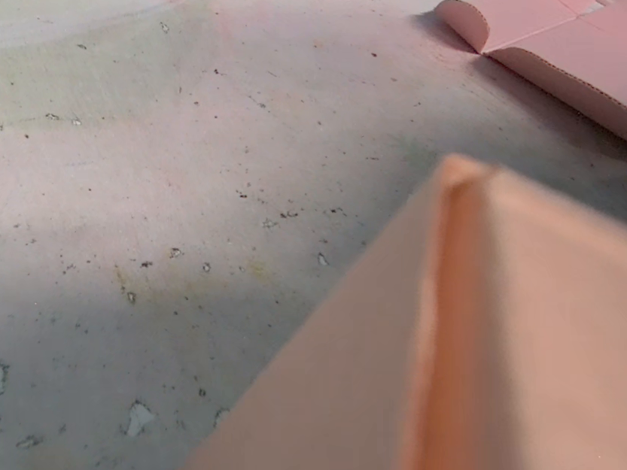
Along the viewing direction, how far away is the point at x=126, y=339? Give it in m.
0.134 m
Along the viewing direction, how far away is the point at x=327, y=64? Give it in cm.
27.9 cm
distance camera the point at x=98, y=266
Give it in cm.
14.4 cm
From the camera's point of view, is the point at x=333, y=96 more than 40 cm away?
Nope
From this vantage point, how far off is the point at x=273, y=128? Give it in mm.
226 mm
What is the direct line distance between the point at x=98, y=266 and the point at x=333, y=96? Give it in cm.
15.5 cm
